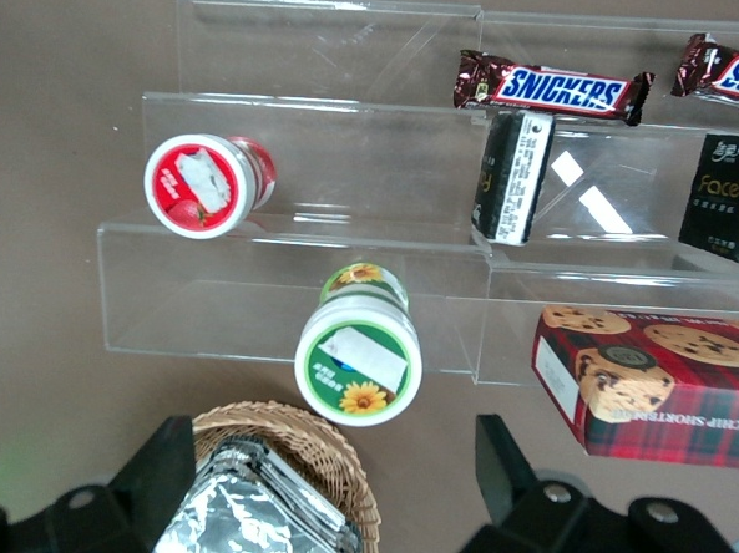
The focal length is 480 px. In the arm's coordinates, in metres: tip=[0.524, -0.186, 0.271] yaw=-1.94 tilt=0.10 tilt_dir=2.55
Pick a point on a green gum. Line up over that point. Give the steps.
Green gum: pixel (359, 354)
Going straight down, the gripper lands at: (346, 355)
Gap right in the image ≈ 0.005 m
Gap up in the image ≈ 0.000 m
Image right, in the arm's axes = (cos(yaw), sin(yaw)) = (cos(-1.94), sin(-1.94)) = (-0.361, -0.933)
Image up, in the arm's axes = (-sin(yaw), cos(yaw)) = (0.933, -0.361)
Move = gap right · image right + gap up · image up = 0.005 · (-0.361, -0.933) + 0.000 · (0.933, -0.361) = (-0.002, -0.005) m
Target = tip + move = (0.524, -0.186) + (-0.002, -0.005) = (0.522, -0.191) m
Distance to move = √((-0.002)² + (-0.005)²) = 0.005 m
Lined up before moving (within 0.02 m)? 0.005 < 0.02, so yes
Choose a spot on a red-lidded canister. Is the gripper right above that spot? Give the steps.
Red-lidded canister: pixel (201, 186)
Going straight down, the gripper lands at: (346, 355)
Gap right in the image ≈ -0.078 m
Gap up in the image ≈ 0.068 m
Image right, in the arm's axes = (cos(yaw), sin(yaw)) = (cos(-1.94), sin(-1.94)) = (-0.361, -0.933)
Image up, in the arm's axes = (-sin(yaw), cos(yaw)) = (0.933, -0.361)
Move = gap right · image right + gap up · image up = -0.078 · (-0.361, -0.933) + 0.068 · (0.933, -0.361) = (0.092, 0.048) m
Target = tip + move = (0.524, -0.186) + (0.092, 0.048) = (0.616, -0.138) m
Distance to move = √(0.092² + 0.048²) = 0.104 m
Lined up (within 0.02 m)? 0.104 ≥ 0.02, so no
